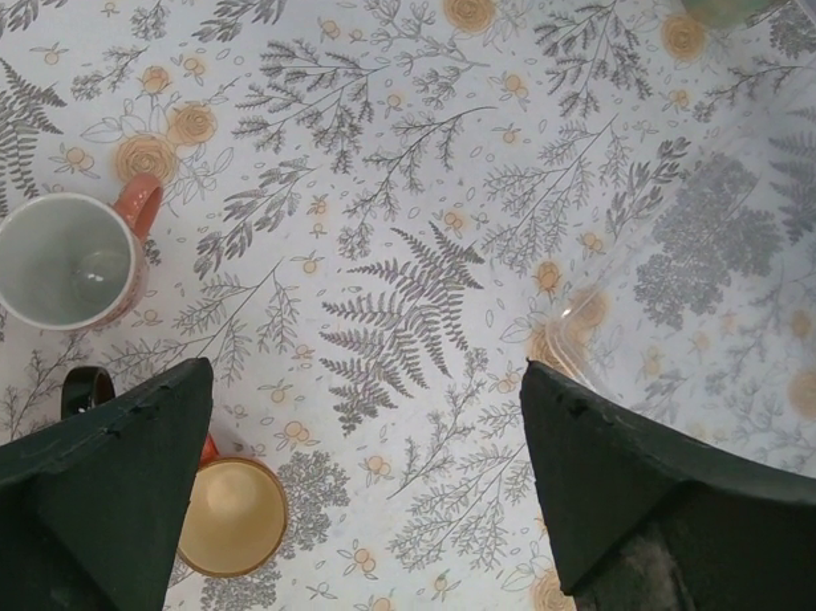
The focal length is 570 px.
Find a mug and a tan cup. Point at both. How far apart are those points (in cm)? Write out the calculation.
Mug: at (68, 269), depth ≈ 34.7 cm
Tan cup: at (236, 521), depth ≈ 31.4 cm
Offset in the image plane ≈ 17.9 cm
Depth offset = 34.7 - 31.4 = 3.3 cm
Total distance = √(offset in the image plane² + depth offset²) = √(17.9² + 3.3²) = 18.2 cm
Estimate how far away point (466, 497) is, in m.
0.39
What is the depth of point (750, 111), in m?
0.46
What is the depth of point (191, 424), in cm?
13.4
